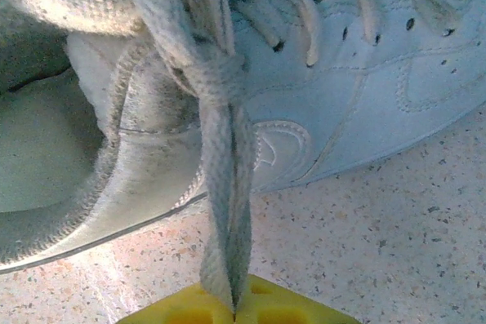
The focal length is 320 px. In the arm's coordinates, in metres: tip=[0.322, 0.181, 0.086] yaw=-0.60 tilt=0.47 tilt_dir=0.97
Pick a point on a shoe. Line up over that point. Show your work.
Shoe: at (368, 56)
Where the gripper would land: (234, 239)
Error right in the picture ≈ 0.043 m
Error up in the picture ≈ 0.070 m
Picture right, in the arm's axes = (cos(yaw), sin(yaw)) = (cos(-0.60), sin(-0.60)) = (0.825, -0.565)
Picture up, in the arm's axes = (-sin(yaw), cos(yaw)) = (0.565, 0.825)
Move = error right × picture right + error up × picture up = 0.043 × (0.825, -0.565) + 0.070 × (0.565, 0.825) = (0.075, 0.033) m
New position = tip + move = (0.322, 0.181) + (0.075, 0.033) = (0.397, 0.214) m
Length of the move = √(0.075² + 0.033²) = 0.082 m
Already lined up (within 0.02 m)? 0.082 ≥ 0.02, so no
